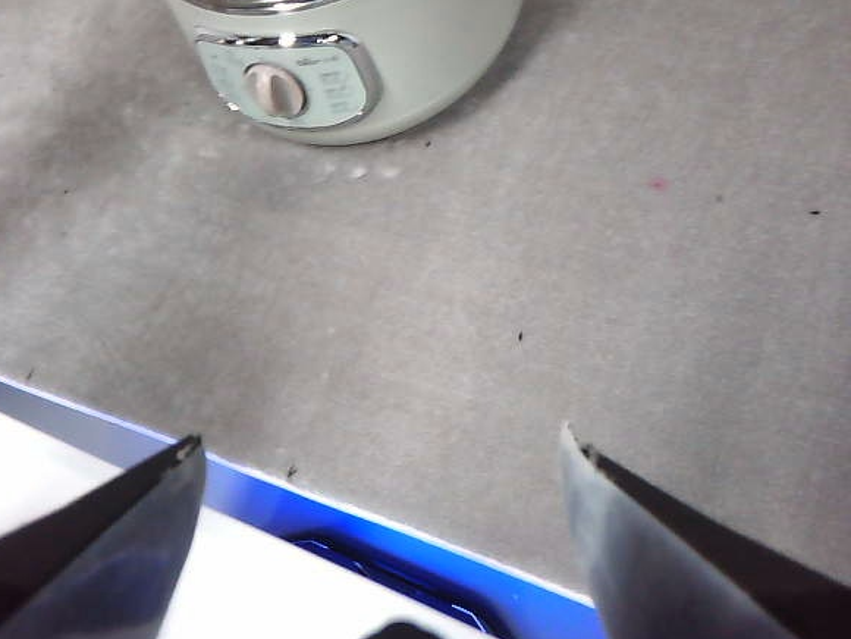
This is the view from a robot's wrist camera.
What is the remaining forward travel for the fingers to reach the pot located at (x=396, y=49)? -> about 31.8 centimeters
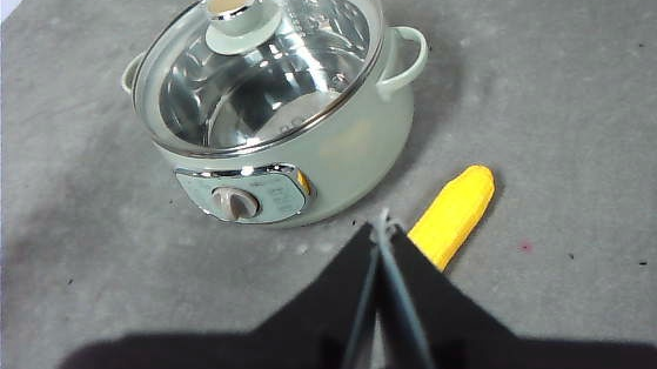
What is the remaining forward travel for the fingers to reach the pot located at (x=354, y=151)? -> about 29.8 centimeters
